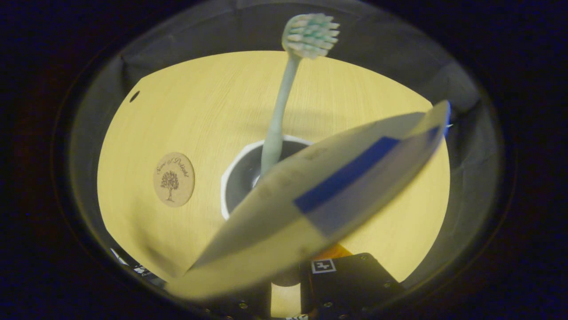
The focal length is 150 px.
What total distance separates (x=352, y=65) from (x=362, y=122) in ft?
0.644

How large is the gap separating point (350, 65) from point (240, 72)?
0.251 m

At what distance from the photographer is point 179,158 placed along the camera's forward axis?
0.571 feet

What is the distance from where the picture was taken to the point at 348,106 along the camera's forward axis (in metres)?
0.204

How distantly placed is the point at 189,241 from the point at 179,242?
2.6cm

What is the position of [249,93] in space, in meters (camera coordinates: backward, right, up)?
(-0.203, -0.058, 0.130)

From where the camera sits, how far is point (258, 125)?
0.192 metres

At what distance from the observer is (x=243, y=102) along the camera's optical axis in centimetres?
19.8

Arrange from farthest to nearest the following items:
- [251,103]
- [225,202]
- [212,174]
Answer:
[251,103] > [212,174] > [225,202]

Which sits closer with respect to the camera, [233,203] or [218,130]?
[233,203]

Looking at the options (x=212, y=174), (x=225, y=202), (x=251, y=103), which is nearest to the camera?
(x=225, y=202)

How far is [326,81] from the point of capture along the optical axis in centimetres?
21.5

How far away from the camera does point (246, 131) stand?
0.621ft

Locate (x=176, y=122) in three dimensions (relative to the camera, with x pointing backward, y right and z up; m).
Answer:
(-0.186, -0.188, 0.082)

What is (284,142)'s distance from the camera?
91mm

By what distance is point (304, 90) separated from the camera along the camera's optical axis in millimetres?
208

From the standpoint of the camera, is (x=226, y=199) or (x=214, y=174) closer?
(x=226, y=199)

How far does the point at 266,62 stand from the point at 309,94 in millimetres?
137

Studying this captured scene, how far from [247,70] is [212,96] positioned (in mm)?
93

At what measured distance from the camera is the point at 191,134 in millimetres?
184

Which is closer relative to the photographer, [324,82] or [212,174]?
[212,174]

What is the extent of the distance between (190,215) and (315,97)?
0.917 feet

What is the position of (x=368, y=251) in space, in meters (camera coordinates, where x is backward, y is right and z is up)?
(-0.156, 0.131, -0.156)
